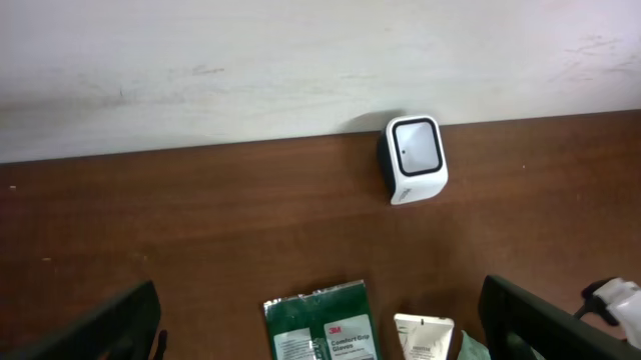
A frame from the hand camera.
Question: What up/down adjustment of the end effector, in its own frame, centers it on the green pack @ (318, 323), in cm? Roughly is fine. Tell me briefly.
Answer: Move 29 cm down.

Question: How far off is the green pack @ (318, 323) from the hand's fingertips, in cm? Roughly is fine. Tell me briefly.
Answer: 38 cm in a straight line.

